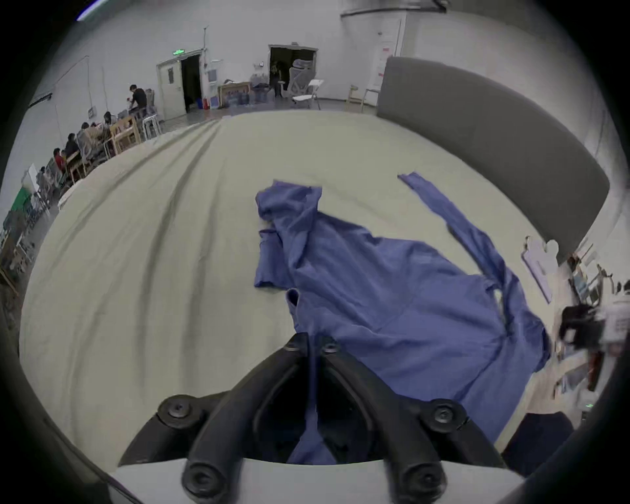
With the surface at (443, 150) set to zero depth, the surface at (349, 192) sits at -420mm.
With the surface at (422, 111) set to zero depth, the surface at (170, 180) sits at -447mm.
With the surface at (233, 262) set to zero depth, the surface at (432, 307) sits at -33mm.
